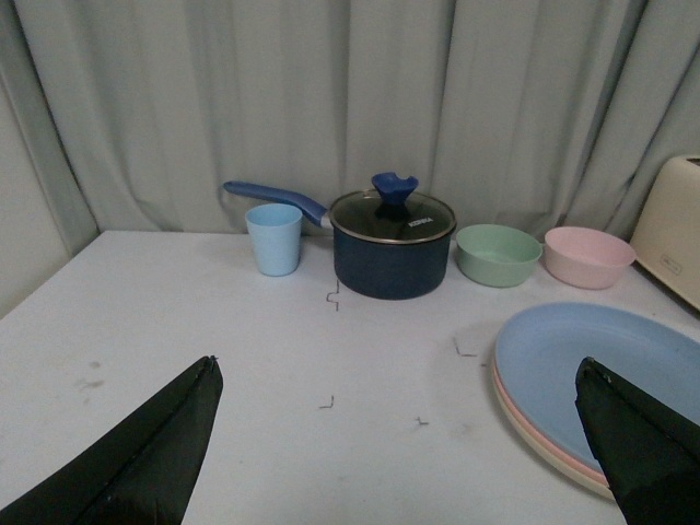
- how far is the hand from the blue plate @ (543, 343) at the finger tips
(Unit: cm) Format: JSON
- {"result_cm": 43.1}
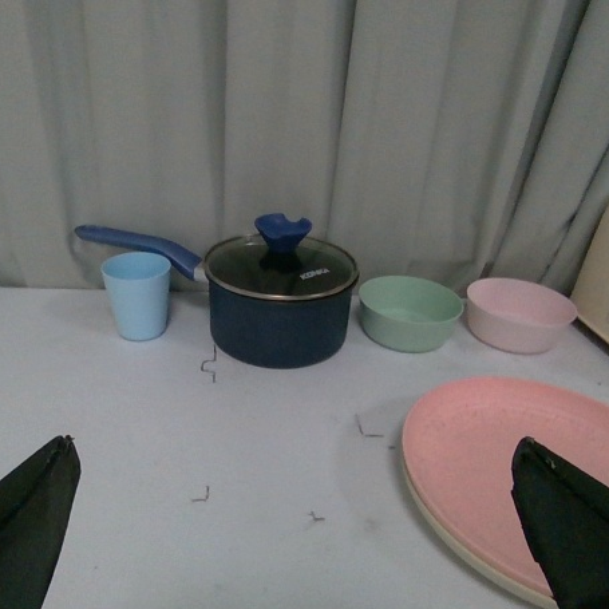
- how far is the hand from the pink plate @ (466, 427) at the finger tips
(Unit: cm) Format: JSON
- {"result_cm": 42.9}
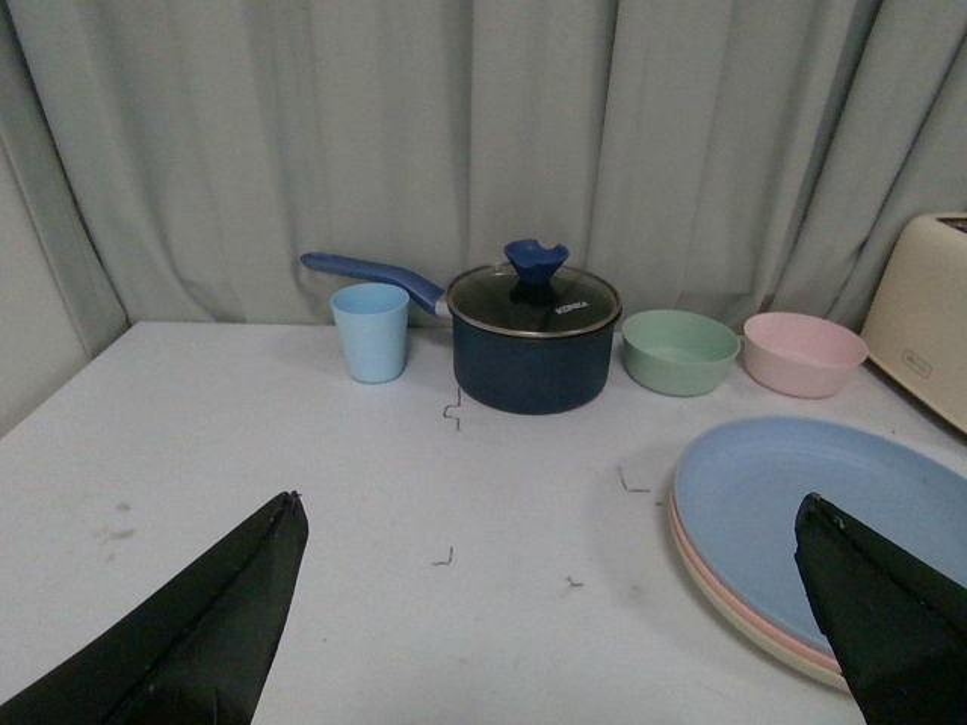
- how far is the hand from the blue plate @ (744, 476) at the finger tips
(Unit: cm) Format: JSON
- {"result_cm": 43.2}
